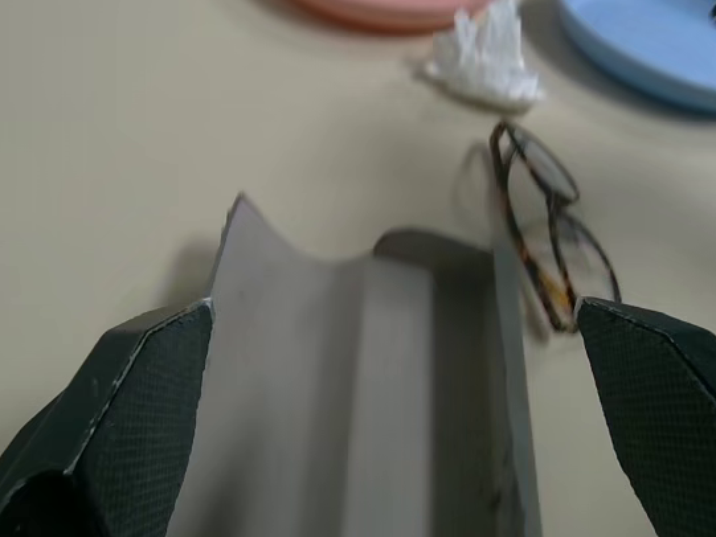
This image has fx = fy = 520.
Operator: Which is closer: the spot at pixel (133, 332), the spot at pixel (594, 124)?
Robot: Comparing the spot at pixel (133, 332) and the spot at pixel (594, 124), the smaller distance from the camera belongs to the spot at pixel (133, 332).
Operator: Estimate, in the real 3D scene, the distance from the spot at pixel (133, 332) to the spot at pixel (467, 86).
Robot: A straight line from the spot at pixel (133, 332) to the spot at pixel (467, 86) would be 26.9 centimetres long.
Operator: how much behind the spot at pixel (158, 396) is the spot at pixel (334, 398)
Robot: From the camera, the spot at pixel (334, 398) is more distant than the spot at pixel (158, 396) by 10.3 centimetres.
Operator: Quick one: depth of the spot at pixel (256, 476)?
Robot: Looking through the camera, the spot at pixel (256, 476) is about 15.7 centimetres away.
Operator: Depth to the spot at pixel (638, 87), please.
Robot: From where the picture was taken, the spot at pixel (638, 87) is about 33.9 centimetres away.
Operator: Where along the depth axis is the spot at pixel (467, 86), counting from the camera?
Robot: The distance between the lens and the spot at pixel (467, 86) is 29.9 centimetres.
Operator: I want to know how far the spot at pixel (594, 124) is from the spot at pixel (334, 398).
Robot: The estimated distance from the spot at pixel (334, 398) to the spot at pixel (594, 124) is 24.2 centimetres.
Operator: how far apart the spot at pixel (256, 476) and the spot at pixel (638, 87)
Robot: The direct distance between the spot at pixel (256, 476) and the spot at pixel (638, 87) works out to 33.2 centimetres.
